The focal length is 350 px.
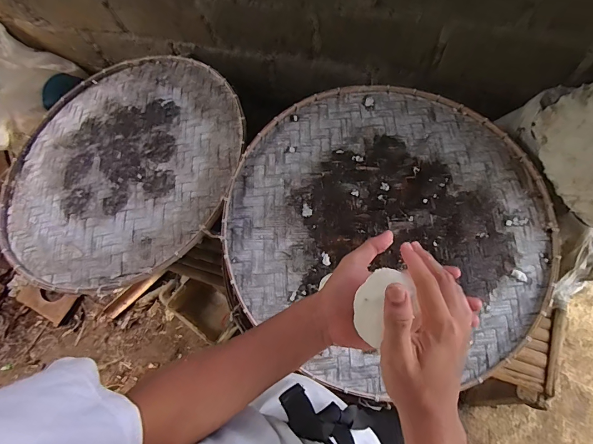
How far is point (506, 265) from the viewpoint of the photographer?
73.7 centimetres

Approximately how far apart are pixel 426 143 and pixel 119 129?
0.804 m

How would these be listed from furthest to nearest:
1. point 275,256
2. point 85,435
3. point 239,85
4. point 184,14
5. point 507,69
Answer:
point 239,85, point 184,14, point 507,69, point 275,256, point 85,435

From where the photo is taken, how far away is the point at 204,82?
3.273ft

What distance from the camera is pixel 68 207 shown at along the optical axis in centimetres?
90.9

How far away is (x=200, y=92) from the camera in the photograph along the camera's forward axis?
0.986 meters

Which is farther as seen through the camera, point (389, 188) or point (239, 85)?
point (239, 85)

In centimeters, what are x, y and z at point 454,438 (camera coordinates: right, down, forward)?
(13.3, 18.2, 29.4)

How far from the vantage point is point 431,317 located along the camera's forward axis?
12.04 inches

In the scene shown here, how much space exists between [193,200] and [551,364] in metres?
0.970

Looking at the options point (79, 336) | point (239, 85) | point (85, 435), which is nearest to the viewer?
point (85, 435)

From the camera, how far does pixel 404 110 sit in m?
0.886

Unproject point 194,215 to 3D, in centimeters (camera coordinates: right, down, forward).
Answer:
(-23.7, -1.6, 83.1)

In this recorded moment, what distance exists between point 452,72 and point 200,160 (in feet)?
2.322

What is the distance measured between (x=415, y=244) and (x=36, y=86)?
1.316 metres

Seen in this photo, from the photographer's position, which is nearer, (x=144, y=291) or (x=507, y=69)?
(x=507, y=69)

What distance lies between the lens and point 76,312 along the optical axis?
1.456 m

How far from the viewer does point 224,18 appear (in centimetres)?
97.5

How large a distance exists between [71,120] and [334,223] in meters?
0.844

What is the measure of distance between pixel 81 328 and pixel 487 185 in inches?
60.83

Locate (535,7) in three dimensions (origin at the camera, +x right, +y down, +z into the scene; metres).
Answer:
(0.489, -0.439, 0.714)

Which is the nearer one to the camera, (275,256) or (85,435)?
(85,435)

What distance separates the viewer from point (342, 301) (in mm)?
384
